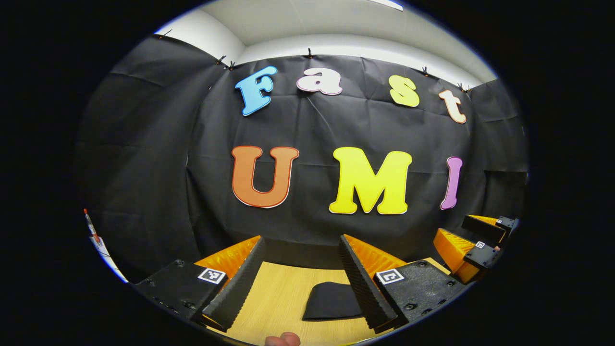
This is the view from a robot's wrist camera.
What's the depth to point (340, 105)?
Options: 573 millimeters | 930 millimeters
573 millimeters
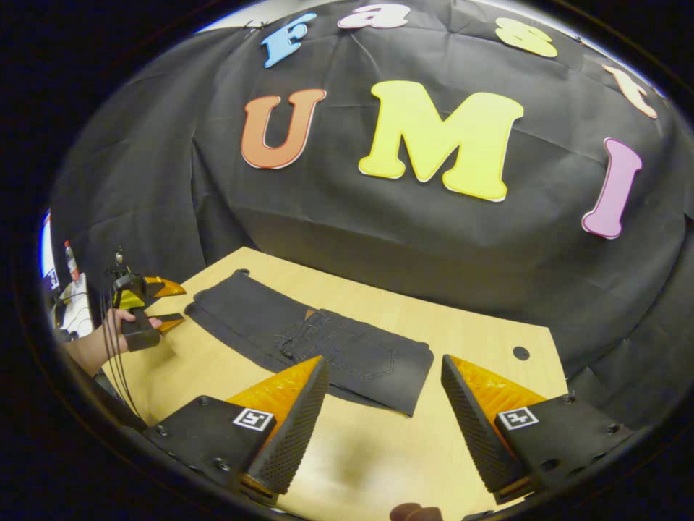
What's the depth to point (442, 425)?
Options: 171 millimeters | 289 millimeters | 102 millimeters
289 millimeters
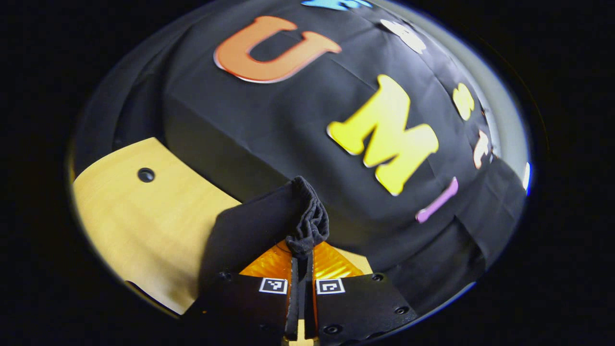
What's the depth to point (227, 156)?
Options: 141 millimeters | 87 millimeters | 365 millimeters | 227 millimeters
365 millimeters
